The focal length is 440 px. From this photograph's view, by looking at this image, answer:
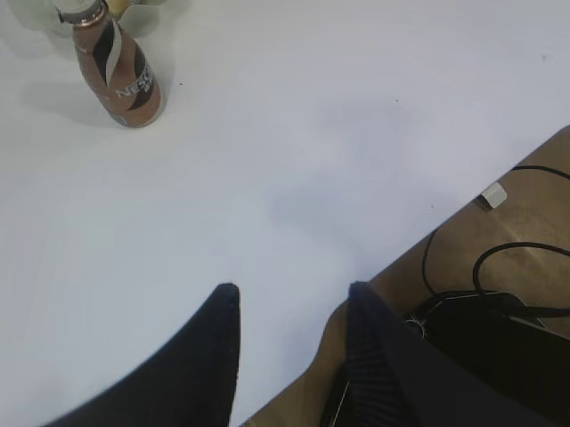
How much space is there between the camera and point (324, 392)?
94.3 cm

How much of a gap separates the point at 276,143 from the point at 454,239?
88.6 centimetres

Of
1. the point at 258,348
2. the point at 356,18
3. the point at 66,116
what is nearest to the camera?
the point at 258,348

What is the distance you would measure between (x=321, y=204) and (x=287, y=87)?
0.140 meters

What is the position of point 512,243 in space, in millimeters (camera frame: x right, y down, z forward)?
(606, 118, 1179)

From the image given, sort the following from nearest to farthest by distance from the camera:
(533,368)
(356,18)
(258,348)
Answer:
(258,348), (356,18), (533,368)

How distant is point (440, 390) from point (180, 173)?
1.295 ft

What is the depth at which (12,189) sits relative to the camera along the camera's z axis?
0.435 meters

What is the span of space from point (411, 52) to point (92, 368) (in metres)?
0.447

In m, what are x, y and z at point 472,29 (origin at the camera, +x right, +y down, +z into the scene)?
(0.212, -0.193, 0.502)

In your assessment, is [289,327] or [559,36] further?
[559,36]

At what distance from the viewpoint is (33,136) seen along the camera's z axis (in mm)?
457

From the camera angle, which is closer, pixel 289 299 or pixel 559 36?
pixel 289 299

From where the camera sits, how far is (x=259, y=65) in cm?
48.7

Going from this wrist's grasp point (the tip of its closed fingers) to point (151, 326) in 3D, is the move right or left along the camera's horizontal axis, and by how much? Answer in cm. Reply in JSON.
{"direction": "left", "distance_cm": 11.8}

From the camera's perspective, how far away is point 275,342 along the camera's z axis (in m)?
0.377

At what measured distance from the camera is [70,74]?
487 mm

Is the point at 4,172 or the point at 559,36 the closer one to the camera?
the point at 4,172

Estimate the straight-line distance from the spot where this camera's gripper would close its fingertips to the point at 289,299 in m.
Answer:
0.275

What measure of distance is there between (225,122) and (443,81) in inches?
9.37

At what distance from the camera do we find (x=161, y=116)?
464mm

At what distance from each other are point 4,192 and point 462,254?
106.0cm

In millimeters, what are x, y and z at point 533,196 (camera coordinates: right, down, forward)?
(694, -9, 1235)

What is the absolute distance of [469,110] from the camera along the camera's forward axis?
463mm

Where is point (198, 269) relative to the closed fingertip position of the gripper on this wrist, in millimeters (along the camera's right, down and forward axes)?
(-82, 32, 281)

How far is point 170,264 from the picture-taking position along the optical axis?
0.404 m

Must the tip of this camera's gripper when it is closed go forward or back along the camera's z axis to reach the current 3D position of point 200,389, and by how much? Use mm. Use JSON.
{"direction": "back", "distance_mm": 45}
